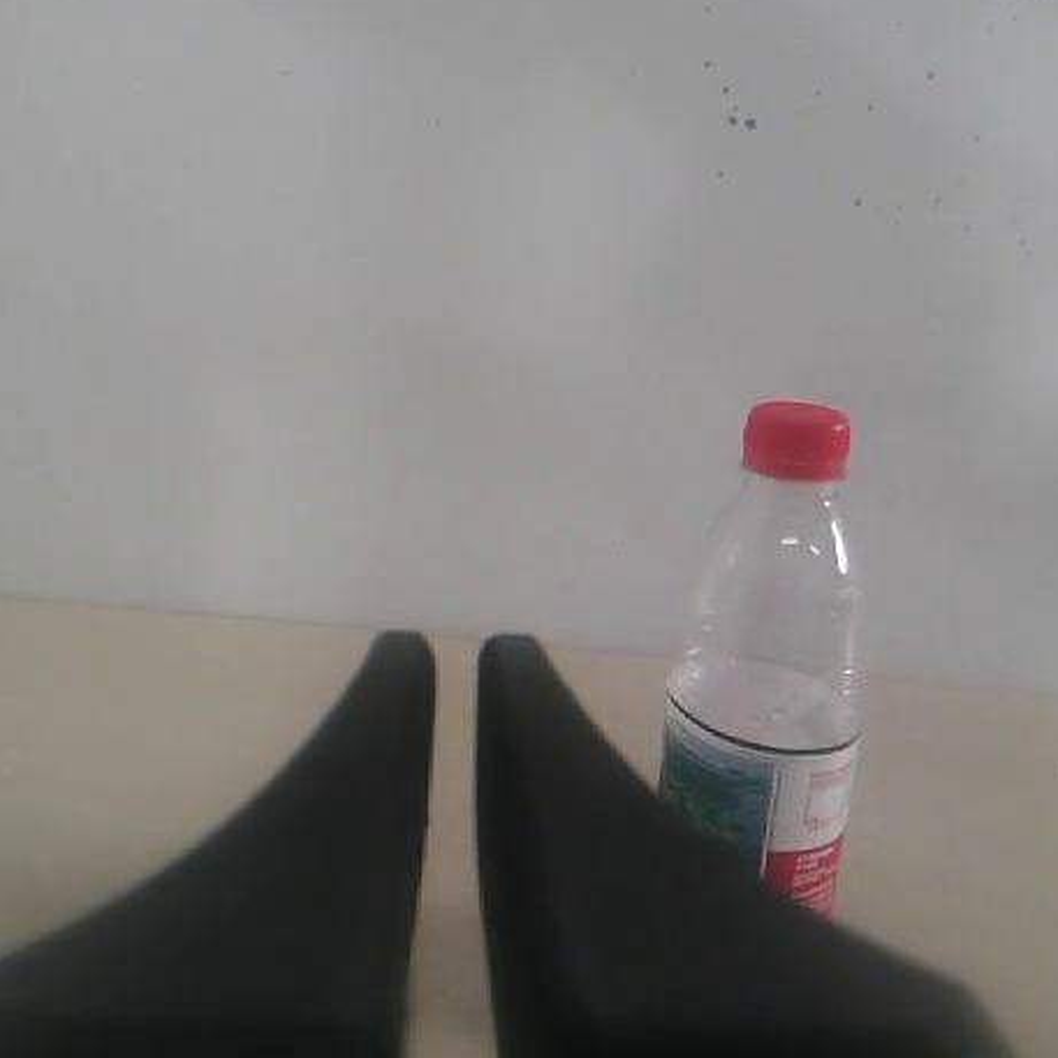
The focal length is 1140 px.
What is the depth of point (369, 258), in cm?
66.1
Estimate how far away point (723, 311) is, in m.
0.657
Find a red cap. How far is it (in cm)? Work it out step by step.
Location: (790, 438)
Opposite edges: (743, 435), (849, 446)
Apparent size = sqrt((849 - 743)**2 + (446 - 435)**2) = 107 px
True size ~ 3.3 cm
Depth = focal length * true size / apparent size = 1140 * 3.3 / 107 = 35.2 cm
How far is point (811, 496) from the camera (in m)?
0.374
